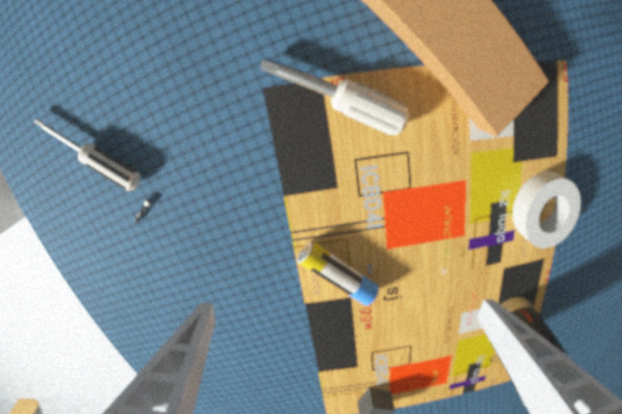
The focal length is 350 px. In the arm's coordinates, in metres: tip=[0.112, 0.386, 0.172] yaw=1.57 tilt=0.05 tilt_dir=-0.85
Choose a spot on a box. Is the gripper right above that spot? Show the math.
Box: at (456, 33)
Going straight down, the gripper lands at: (331, 189)
Offset right in the image ≈ 0.066 m
Offset up in the image ≈ 0.109 m
Image right, in the arm's axes = (cos(yaw), sin(yaw)) = (cos(1.57), sin(1.57)) = (0.001, 1.000)
Image up, in the arm's axes = (-sin(yaw), cos(yaw)) = (-1.000, 0.001)
Move = offset right × image right + offset up × image up = 0.066 × (0.001, 1.000) + 0.109 × (-1.000, 0.001) = (-0.109, 0.066) m
Target = tip + move = (0.112, 0.386) + (-0.109, 0.066) = (0.003, 0.452) m
Distance to move = √((-0.109)² + 0.066²) = 0.127 m
Lined up (within 0.02 m)? 0.127 ≥ 0.02, so no
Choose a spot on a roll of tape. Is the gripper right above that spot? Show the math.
Roll of tape: at (558, 216)
Going straight down, the gripper lands at: (331, 189)
Offset right in the image ≈ 0.191 m
Offset up in the image ≈ -0.011 m
Image right, in the arm's axes = (cos(yaw), sin(yaw)) = (cos(1.57), sin(1.57)) = (0.001, 1.000)
Image up, in the arm's axes = (-sin(yaw), cos(yaw)) = (-1.000, 0.001)
Move = offset right × image right + offset up × image up = 0.191 × (0.001, 1.000) + (-0.011) × (-1.000, 0.001) = (0.011, 0.191) m
Target = tip + move = (0.112, 0.386) + (0.011, 0.191) = (0.123, 0.577) m
Distance to move = √(0.011² + 0.191²) = 0.191 m
Lined up (within 0.02 m)? 0.191 ≥ 0.02, so no
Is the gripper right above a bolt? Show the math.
Bolt: at (143, 210)
Going straight down, the gripper lands at: (331, 189)
Offset right in the image ≈ -0.137 m
Offset up in the image ≈ -0.018 m
Image right, in the arm's axes = (cos(yaw), sin(yaw)) = (cos(1.57), sin(1.57)) = (0.001, 1.000)
Image up, in the arm's axes = (-sin(yaw), cos(yaw)) = (-1.000, 0.001)
Move = offset right × image right + offset up × image up = -0.137 × (0.001, 1.000) + (-0.018) × (-1.000, 0.001) = (0.018, -0.137) m
Target = tip + move = (0.112, 0.386) + (0.018, -0.137) = (0.130, 0.249) m
Distance to move = √(0.018² + (-0.137)²) = 0.138 m
Lined up (within 0.02 m)? 0.138 ≥ 0.02, so no
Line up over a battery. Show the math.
Battery: at (338, 273)
Going straight down, the gripper lands at: (331, 189)
Offset right in the image ≈ 0.007 m
Offset up in the image ≈ -0.056 m
Image right, in the arm's axes = (cos(yaw), sin(yaw)) = (cos(1.57), sin(1.57)) = (0.001, 1.000)
Image up, in the arm's axes = (-sin(yaw), cos(yaw)) = (-1.000, 0.001)
Move = offset right × image right + offset up × image up = 0.007 × (0.001, 1.000) + (-0.056) × (-1.000, 0.001) = (0.056, 0.007) m
Target = tip + move = (0.112, 0.386) + (0.056, 0.007) = (0.168, 0.393) m
Distance to move = √(0.056² + 0.007²) = 0.056 m
Lined up before moving (within 0.02 m)? 0.056 ≥ 0.02, so no
